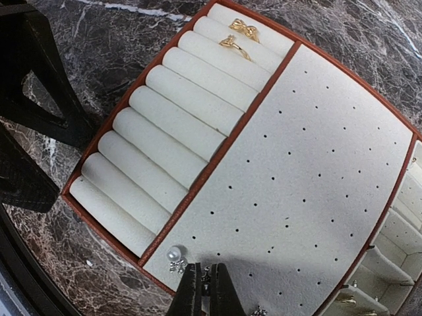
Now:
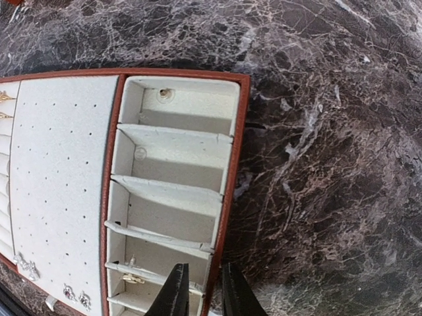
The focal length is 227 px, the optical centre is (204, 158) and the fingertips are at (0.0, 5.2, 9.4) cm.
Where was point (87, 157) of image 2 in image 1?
[380, 183]
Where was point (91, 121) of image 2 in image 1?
[391, 154]
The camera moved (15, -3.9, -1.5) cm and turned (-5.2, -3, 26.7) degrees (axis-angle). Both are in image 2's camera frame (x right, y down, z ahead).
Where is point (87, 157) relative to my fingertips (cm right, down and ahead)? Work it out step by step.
In image 1: (380, 183)
Lens distortion: too large to triangulate
Estimated depth ≈ 10.3 cm
Right of the camera ≈ -5.9 cm
Down from the camera ≈ 0.0 cm
Offset = (right, down, depth) - fingertips = (-5.9, 0.0, 10.3) - (0.0, 5.2, 9.4) = (-5.9, -5.2, 0.9) cm
Between the fingers? no
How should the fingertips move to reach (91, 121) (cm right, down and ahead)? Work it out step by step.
In image 1: (391, 154)
Lens distortion: too large to triangulate
Estimated depth ≈ 10.3 cm
Right of the camera ≈ -5.7 cm
Down from the camera ≈ -1.9 cm
Offset = (right, down, depth) - fingertips = (-5.7, -1.9, 10.3) - (0.0, 5.2, 9.4) = (-5.7, -7.1, 0.9) cm
Between the fingers? no
